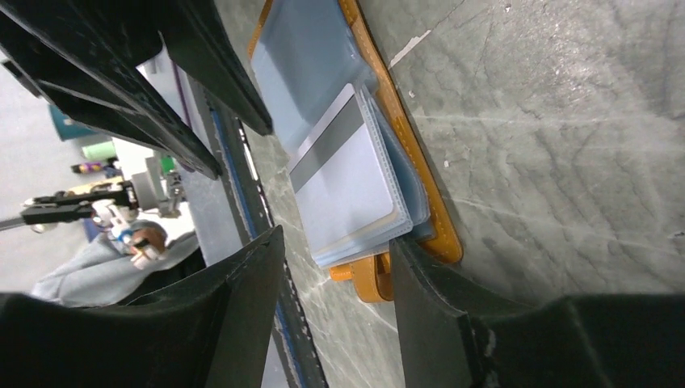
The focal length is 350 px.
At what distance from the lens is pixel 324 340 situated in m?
0.273

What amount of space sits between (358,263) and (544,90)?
0.106 meters

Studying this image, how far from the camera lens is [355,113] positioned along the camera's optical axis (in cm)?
14.2

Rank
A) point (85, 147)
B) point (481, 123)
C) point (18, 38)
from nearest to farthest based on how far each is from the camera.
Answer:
point (481, 123)
point (18, 38)
point (85, 147)

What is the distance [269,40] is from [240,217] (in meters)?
0.223

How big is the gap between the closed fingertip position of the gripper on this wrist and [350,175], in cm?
2.7

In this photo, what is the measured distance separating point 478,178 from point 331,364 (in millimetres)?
218

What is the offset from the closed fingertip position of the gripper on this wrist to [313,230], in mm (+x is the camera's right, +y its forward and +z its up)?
(-14, 47, -3)

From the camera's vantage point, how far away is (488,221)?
115 mm

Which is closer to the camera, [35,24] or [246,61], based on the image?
[35,24]

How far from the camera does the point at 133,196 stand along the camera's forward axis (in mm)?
979

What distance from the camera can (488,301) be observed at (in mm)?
73

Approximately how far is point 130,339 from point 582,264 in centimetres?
10.3

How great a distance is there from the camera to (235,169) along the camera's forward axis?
1.182 ft

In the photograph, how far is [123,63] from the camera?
0.424 ft

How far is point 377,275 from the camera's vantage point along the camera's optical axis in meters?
0.155

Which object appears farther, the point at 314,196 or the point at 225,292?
the point at 314,196

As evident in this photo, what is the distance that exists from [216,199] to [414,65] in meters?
0.402

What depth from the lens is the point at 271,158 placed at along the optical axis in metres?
0.268

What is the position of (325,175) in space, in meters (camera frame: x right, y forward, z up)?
(-0.011, 0.172, 0.008)

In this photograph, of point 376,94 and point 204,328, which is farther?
point 376,94

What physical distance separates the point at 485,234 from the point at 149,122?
0.139 m

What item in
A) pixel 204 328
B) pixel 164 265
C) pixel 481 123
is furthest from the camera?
pixel 164 265

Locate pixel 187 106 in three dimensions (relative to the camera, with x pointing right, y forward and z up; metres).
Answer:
(-0.220, 0.474, 0.117)

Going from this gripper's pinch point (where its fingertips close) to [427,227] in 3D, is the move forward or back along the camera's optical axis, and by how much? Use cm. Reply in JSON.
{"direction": "back", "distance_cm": 1.9}

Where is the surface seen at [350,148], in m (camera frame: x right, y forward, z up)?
(0.001, 0.148, 0.019)

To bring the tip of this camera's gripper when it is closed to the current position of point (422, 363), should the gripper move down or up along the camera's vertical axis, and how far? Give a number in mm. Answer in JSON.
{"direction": "down", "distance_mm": 19}
